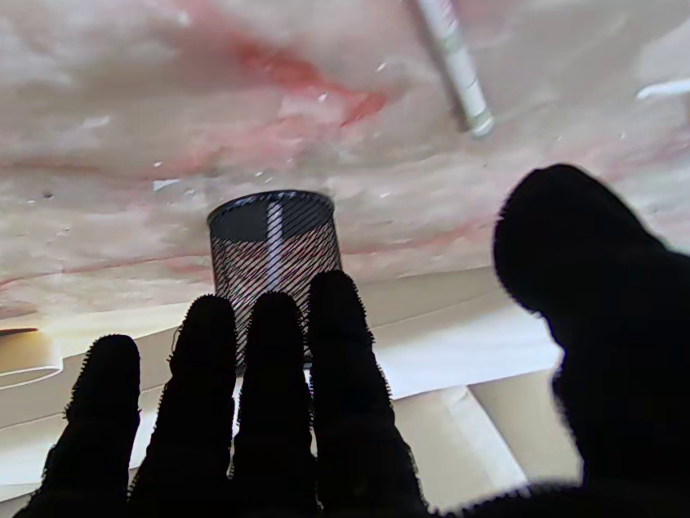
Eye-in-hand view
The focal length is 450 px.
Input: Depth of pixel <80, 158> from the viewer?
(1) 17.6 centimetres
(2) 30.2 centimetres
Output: 1
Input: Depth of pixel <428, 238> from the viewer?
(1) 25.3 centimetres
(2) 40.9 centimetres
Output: 2
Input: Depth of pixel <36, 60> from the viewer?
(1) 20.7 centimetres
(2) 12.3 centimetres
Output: 2
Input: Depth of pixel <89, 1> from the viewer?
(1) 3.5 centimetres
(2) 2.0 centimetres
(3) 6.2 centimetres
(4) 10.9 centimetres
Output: 4
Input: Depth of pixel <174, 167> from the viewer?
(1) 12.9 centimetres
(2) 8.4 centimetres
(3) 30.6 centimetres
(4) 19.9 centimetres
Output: 4
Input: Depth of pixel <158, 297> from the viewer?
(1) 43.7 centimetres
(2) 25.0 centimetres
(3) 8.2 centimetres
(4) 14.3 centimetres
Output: 1
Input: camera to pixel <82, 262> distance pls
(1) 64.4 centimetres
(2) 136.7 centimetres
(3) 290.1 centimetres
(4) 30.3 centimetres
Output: 4
